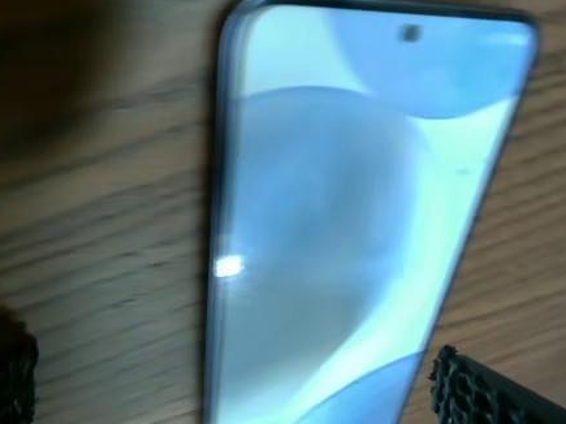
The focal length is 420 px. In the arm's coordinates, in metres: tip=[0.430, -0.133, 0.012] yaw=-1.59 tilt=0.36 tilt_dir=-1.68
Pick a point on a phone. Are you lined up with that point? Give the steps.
Phone: at (371, 83)
Going straight down, the gripper lands at: (216, 335)
Gap right in the image ≈ 0.033 m
Gap up in the image ≈ 0.060 m
Image right, in the arm's axes = (cos(yaw), sin(yaw)) = (cos(-1.59), sin(-1.59)) = (-0.019, -1.000)
Image up, in the arm's axes = (-sin(yaw), cos(yaw)) = (1.000, -0.019)
Move = gap right × image right + gap up × image up = 0.033 × (-0.019, -1.000) + 0.060 × (1.000, -0.019) = (0.059, -0.034) m
Target = tip + move = (0.430, -0.133) + (0.059, -0.034) = (0.489, -0.167) m
Length of the move = √(0.059² + (-0.034)²) = 0.068 m
Lined up (within 0.02 m)? 0.068 ≥ 0.02, so no
